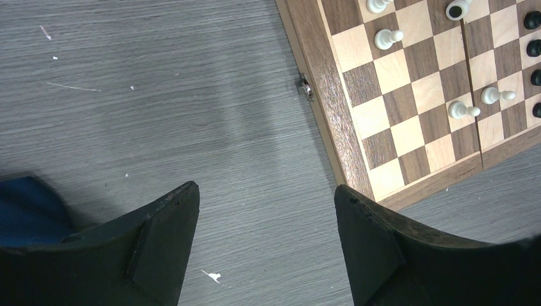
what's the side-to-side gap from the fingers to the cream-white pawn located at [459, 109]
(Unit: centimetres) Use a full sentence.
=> Relative to the jaws, the side-to-side position of the cream-white pawn located at [459, 109] is 17.5 cm to the right.
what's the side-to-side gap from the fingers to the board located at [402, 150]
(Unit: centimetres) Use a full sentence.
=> Relative to the jaws, the side-to-side position of the board located at [402, 150] is 12.6 cm to the right.
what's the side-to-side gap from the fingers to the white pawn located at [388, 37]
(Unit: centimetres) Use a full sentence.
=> Relative to the jaws, the side-to-side position of the white pawn located at [388, 37] is 9.8 cm to the right.
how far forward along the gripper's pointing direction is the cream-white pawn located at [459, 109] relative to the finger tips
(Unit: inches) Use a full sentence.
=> The axial distance from the jaws to the cream-white pawn located at [459, 109] is 4.3 in.
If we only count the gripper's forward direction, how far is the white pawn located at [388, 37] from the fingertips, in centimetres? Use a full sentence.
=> Along the gripper's pointing direction, the white pawn located at [388, 37] lies ahead of the fingertips by 13.2 cm.
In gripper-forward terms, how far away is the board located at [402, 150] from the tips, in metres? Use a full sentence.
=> Projected onto the approach axis, the distance from the fingertips to the board located at [402, 150] comes to 0.085 m.
